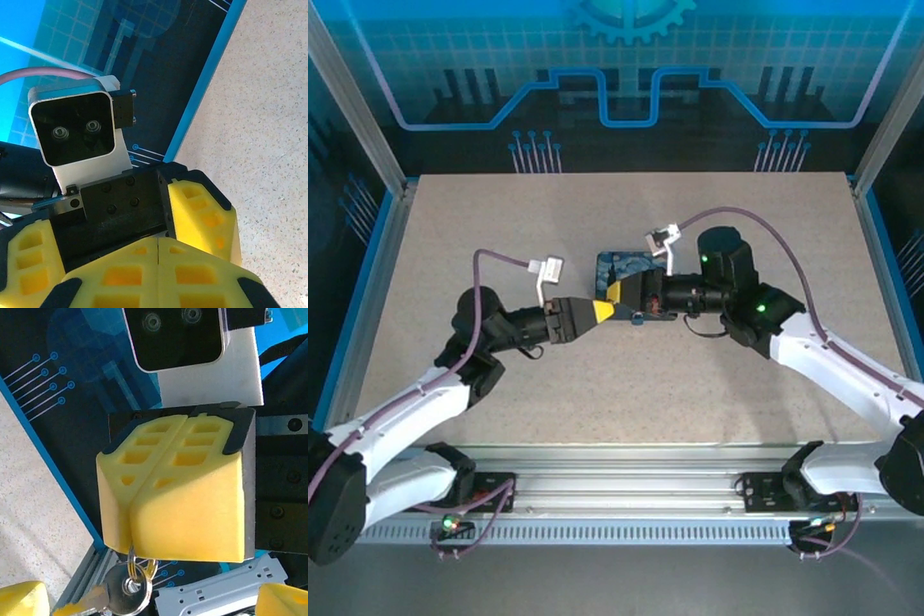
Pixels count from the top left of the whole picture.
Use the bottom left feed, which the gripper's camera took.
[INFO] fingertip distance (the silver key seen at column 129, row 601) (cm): 1.6
